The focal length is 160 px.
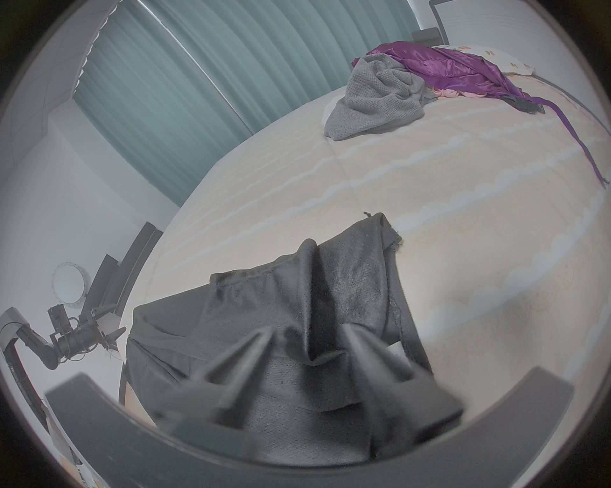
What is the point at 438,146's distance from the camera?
0.140m

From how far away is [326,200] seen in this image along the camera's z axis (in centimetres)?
18.2

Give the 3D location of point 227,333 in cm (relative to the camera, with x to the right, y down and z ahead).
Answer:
(-6.5, 7.5, 12.0)

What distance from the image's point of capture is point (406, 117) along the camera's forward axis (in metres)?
0.182

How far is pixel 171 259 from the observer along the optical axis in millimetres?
381

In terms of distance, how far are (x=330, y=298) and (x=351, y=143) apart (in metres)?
0.238

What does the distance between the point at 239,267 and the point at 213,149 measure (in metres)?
1.798

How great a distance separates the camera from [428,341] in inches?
2.84

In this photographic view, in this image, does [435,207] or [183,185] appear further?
[183,185]

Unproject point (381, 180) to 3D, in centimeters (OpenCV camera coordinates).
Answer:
(8.0, -6.7, 15.7)

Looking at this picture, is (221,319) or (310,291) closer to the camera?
(310,291)

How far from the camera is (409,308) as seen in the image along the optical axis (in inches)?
3.46

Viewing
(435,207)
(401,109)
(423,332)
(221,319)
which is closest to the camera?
(423,332)

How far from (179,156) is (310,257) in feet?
7.124

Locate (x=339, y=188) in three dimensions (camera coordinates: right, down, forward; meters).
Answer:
(0.039, -0.064, 0.183)

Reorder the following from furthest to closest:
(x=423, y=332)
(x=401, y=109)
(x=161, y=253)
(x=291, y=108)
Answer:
(x=291, y=108)
(x=161, y=253)
(x=401, y=109)
(x=423, y=332)

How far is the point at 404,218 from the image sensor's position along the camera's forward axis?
0.122 metres

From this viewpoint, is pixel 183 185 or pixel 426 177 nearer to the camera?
pixel 426 177

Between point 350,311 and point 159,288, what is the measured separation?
46.7cm

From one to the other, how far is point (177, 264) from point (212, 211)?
0.518 ft

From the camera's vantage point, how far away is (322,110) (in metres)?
0.488

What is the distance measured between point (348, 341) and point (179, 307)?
0.260 m

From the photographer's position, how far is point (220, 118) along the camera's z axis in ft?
3.835
